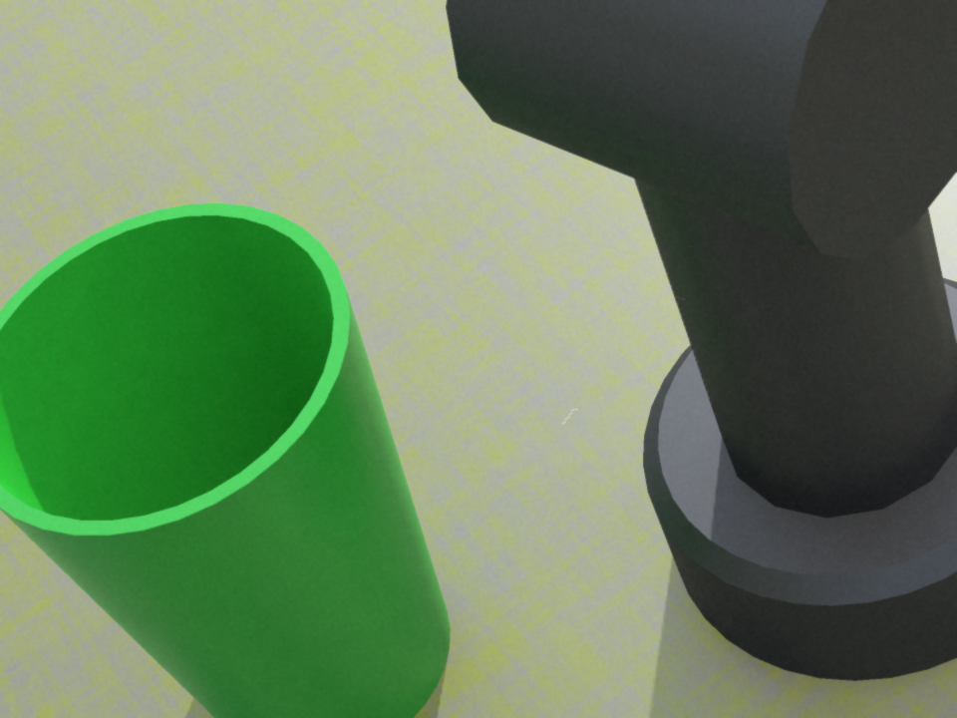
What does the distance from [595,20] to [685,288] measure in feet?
0.220

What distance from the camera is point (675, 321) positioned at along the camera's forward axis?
1.776ft

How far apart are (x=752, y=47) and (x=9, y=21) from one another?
371mm

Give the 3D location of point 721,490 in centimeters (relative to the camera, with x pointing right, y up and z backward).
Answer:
(4.7, -2.5, -46.6)

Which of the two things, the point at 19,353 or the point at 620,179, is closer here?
the point at 19,353

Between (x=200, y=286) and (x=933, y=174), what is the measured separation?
15.2 cm

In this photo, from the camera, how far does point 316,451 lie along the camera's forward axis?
421 millimetres

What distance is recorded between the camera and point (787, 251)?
0.397 meters

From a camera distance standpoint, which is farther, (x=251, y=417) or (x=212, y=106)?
(x=212, y=106)

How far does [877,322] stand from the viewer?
0.416 metres

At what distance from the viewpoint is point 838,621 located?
1.481 feet

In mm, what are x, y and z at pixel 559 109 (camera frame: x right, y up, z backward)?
(13, 39, -382)

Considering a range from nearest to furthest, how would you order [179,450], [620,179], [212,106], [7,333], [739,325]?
[739,325] → [7,333] → [179,450] → [620,179] → [212,106]

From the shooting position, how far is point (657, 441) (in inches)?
18.80

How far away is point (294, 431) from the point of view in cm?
41.6

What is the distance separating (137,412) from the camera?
48.3 centimetres

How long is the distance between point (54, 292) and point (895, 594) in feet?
0.548

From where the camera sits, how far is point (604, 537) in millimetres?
510

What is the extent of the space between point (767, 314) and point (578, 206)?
0.166 m

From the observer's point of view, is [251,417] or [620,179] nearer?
[251,417]

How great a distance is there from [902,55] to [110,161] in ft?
1.007

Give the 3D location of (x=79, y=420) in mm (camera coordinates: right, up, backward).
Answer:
(-78, -12, -472)

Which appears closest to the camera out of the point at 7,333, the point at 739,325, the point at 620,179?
the point at 739,325
